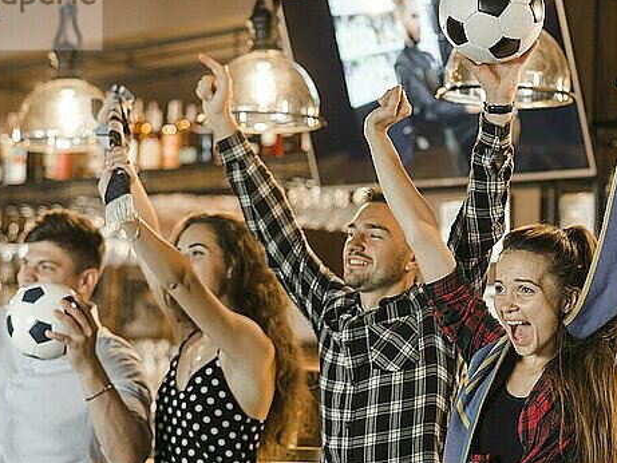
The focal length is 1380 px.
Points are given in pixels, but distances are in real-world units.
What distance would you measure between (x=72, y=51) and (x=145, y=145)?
6.56 ft

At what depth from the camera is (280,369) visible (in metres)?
3.21

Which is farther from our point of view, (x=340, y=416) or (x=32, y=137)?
(x=32, y=137)

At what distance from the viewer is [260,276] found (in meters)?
3.25

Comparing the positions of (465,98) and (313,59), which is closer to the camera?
(465,98)

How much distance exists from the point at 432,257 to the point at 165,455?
2.74 ft

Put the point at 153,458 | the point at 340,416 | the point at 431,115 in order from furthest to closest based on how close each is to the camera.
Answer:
the point at 431,115
the point at 153,458
the point at 340,416

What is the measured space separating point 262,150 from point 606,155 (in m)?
1.40

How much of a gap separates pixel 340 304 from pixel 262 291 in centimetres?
35

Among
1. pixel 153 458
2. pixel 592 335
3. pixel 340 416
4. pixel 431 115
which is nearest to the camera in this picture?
pixel 592 335

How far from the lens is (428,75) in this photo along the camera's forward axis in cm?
494

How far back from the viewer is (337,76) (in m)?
5.18

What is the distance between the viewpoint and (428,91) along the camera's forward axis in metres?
4.98

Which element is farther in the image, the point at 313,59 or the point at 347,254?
the point at 313,59

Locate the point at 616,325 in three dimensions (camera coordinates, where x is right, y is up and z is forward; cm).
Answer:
(53, -16, 237)

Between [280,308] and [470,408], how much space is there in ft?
3.05

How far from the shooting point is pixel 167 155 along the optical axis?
5.86 m

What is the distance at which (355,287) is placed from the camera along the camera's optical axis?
2.89 m

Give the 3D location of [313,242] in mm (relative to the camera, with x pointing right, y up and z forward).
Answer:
(20, -42, 5083)

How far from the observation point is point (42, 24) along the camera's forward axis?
6.24m

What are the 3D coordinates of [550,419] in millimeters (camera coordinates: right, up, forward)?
(405, -314, 2313)

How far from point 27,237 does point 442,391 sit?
1142mm

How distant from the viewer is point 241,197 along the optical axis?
3.06 meters
